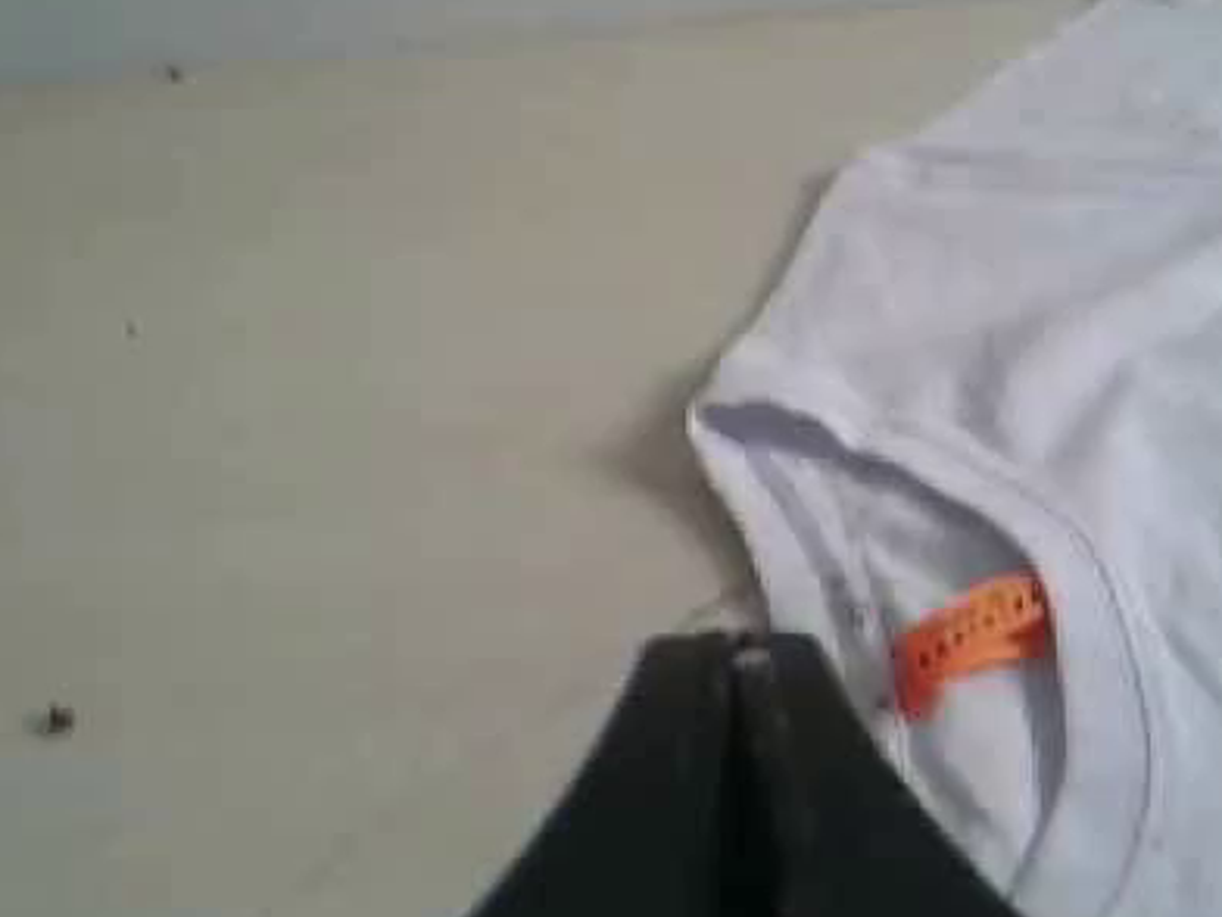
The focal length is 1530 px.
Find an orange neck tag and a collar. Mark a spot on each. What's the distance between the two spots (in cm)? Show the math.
Orange neck tag: at (971, 637), depth ≈ 35.3 cm
Collar: at (1105, 625), depth ≈ 35.9 cm
Offset across the image ≈ 3.2 cm
Depth offset = 35.9 − 35.3 = 0.6 cm
Straight-line distance = √(offset across the image² + depth offset²) = √(3.2² + 0.6²) = 3.3 cm
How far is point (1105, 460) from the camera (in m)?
0.41
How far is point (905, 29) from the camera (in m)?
0.67
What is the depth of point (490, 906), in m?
0.08
